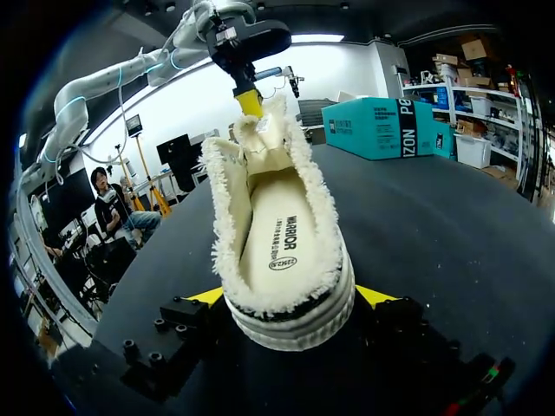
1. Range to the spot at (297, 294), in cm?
6.3 cm
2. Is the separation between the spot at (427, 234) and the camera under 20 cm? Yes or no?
Yes
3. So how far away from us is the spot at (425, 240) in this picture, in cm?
12.9 cm
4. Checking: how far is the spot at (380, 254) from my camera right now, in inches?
5.1 in
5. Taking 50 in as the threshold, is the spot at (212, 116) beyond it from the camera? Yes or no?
Yes
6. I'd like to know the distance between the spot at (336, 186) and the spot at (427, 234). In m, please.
0.156 m
